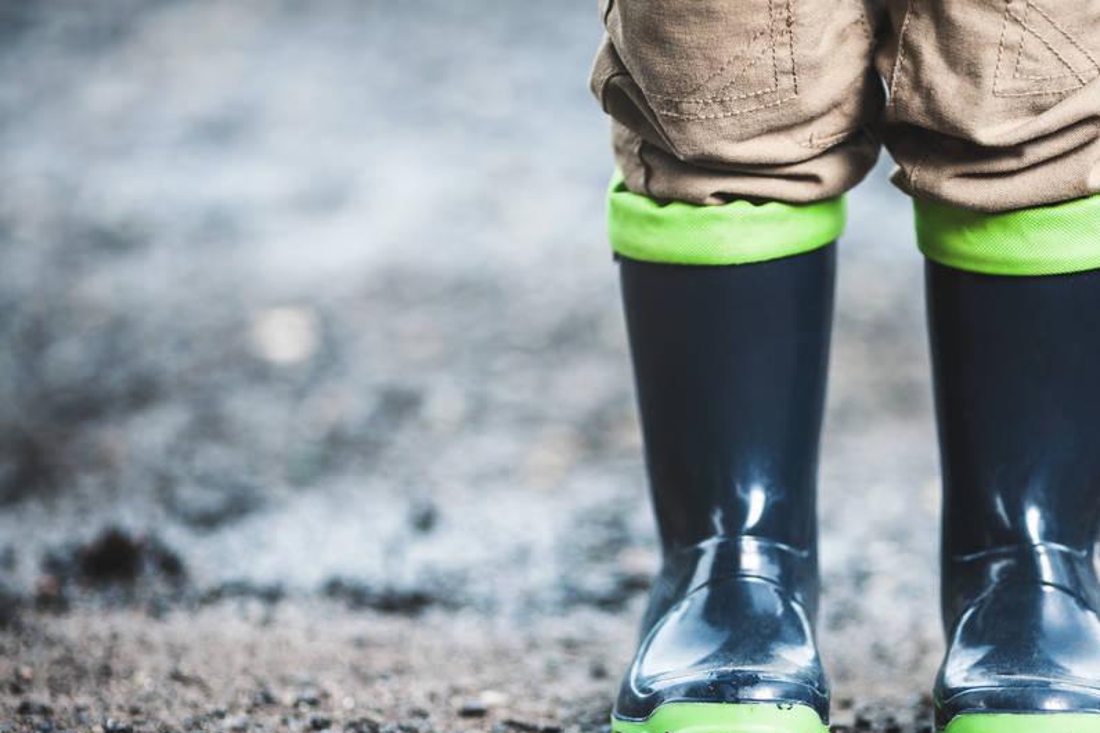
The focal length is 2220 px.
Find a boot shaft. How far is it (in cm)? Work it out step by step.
Location: (731, 394)
Edges: (728, 267), (734, 537)
Size in pixels = sqrt((734 - 728)^2 + (537 - 267)^2) = 270 px
Actual size: about 10.3 cm
Distance = focal length * actual size / size in pixels = 2220 * 10.3 / 270 = 84.7 cm
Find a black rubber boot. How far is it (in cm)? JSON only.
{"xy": [1034, 523], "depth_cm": 84.6}
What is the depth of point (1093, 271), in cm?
81.9
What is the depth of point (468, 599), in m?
1.11
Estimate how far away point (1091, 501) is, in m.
0.85
